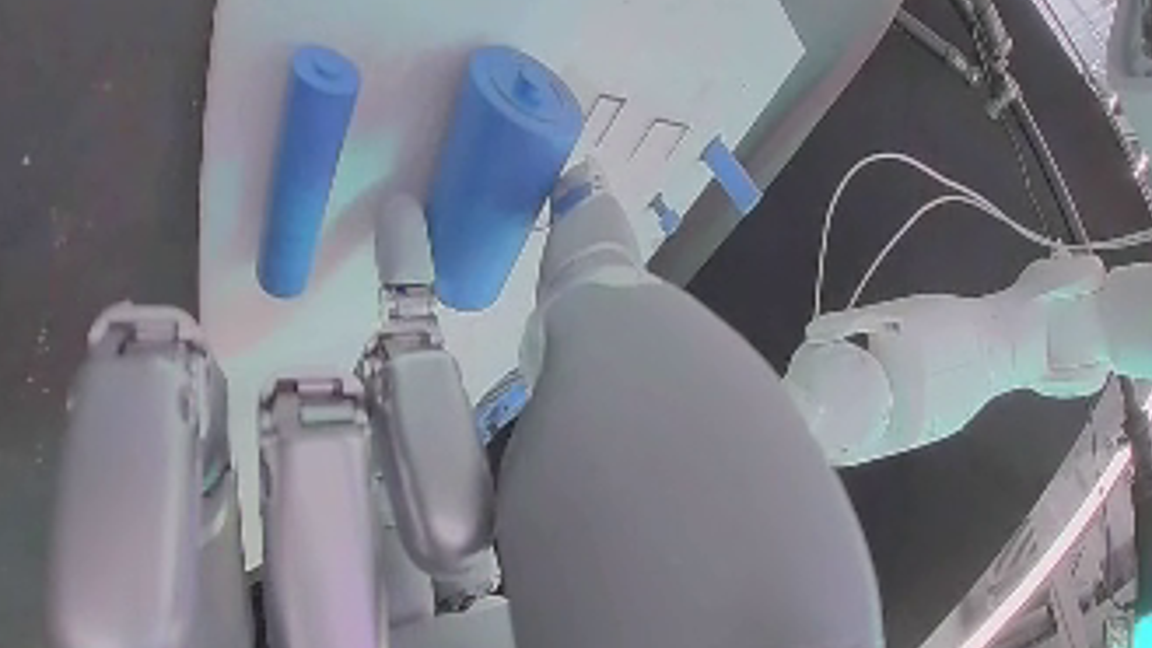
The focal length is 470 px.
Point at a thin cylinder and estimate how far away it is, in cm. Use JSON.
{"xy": [306, 166], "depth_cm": 8.9}
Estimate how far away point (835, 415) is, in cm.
33.7
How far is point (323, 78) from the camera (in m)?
0.081
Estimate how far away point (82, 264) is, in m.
0.082
